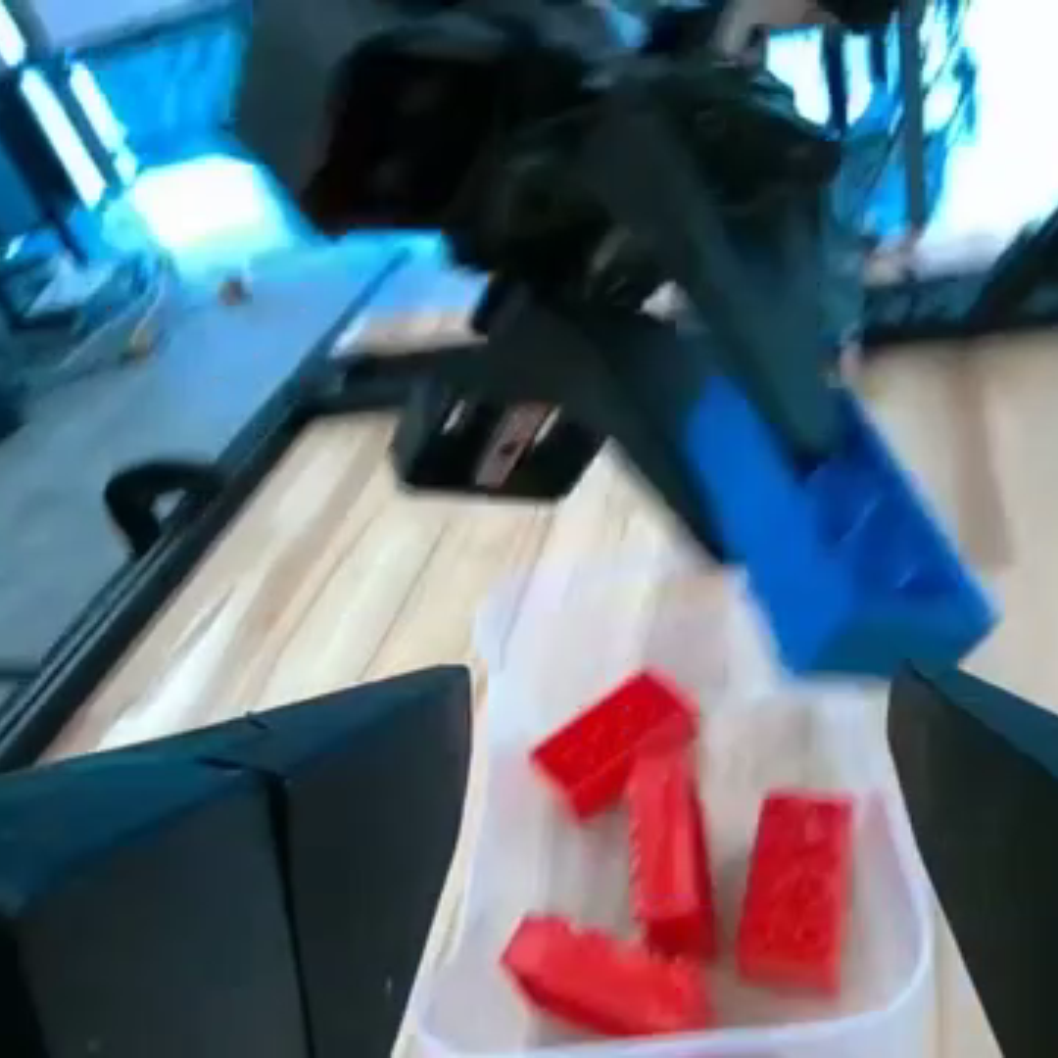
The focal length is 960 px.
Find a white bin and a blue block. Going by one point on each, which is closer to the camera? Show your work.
White bin: pixel (577, 627), depth ≈ 48.4 cm
Blue block: pixel (871, 601), depth ≈ 15.4 cm
Comparison: 15.4 < 48.4
Closer to the camera: blue block
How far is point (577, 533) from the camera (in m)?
0.547
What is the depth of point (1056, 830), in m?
0.074
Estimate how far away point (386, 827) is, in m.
0.077
